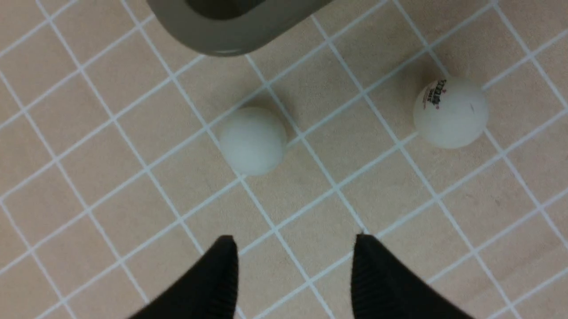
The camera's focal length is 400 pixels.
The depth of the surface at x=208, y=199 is 10.1 in.
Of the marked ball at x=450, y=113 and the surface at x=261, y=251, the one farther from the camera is the surface at x=261, y=251.
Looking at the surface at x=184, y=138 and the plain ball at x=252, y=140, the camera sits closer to the plain ball at x=252, y=140.
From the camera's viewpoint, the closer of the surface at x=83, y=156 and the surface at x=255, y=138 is the surface at x=255, y=138.
